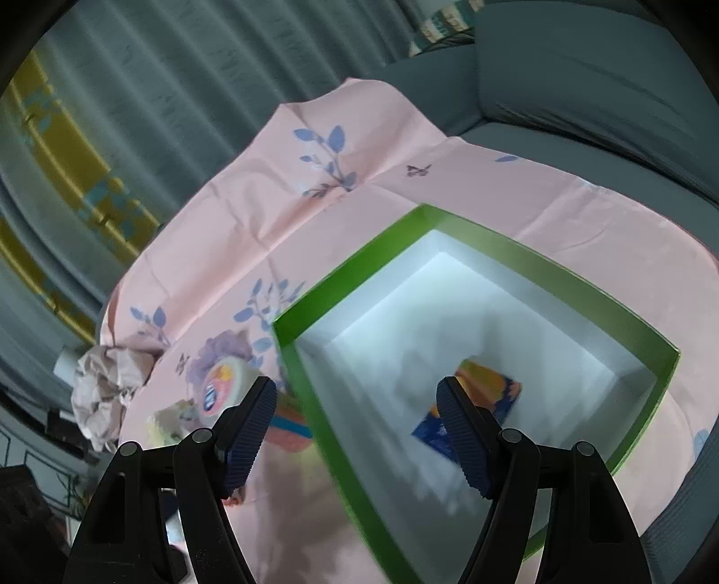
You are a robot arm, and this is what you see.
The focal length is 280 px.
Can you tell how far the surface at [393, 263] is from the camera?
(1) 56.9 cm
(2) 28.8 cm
(2)
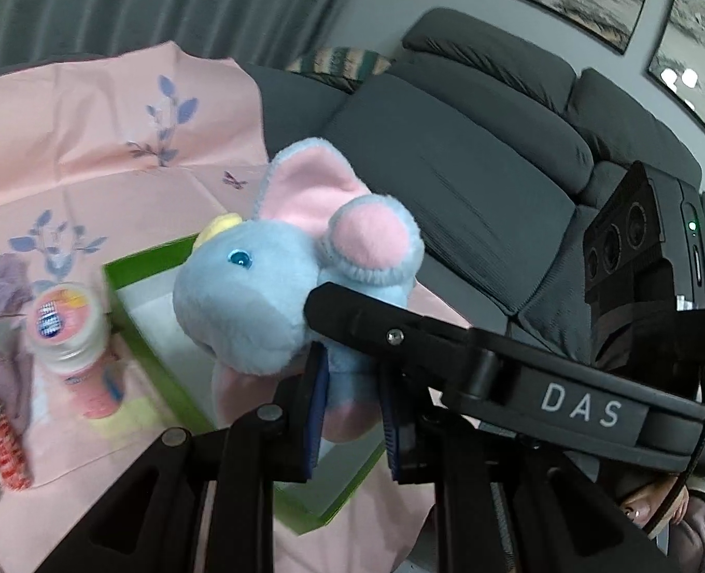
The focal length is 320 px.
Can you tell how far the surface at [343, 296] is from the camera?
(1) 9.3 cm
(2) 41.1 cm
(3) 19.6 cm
(1)
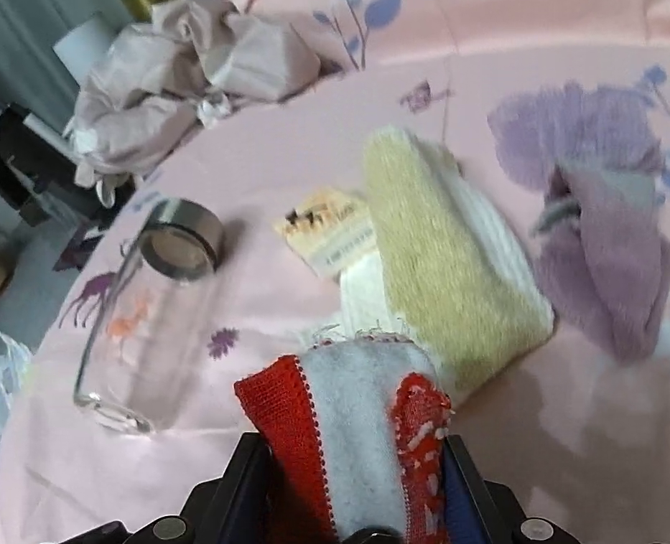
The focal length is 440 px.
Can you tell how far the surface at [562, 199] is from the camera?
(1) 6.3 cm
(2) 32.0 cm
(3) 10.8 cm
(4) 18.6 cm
(4)
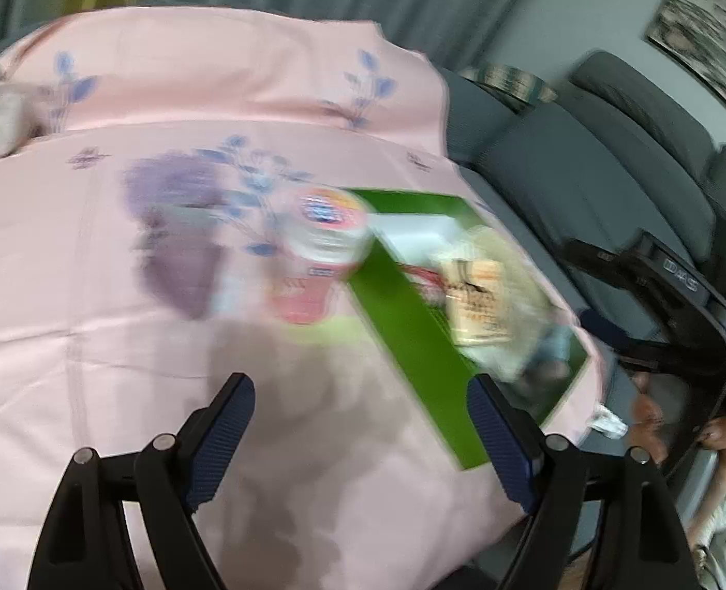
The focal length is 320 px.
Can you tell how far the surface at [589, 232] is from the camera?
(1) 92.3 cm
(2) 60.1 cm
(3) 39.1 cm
(2)
